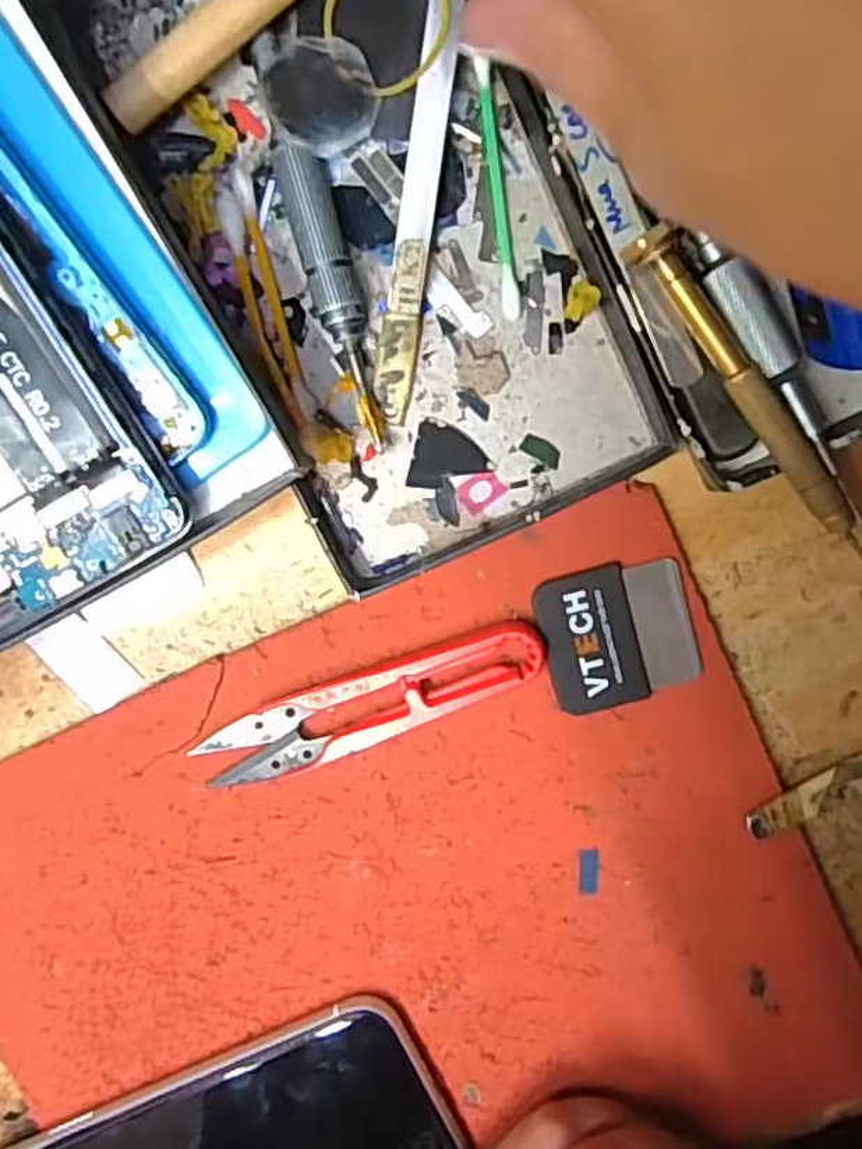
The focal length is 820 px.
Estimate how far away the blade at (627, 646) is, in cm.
23.4
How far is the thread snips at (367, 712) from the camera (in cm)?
23.7
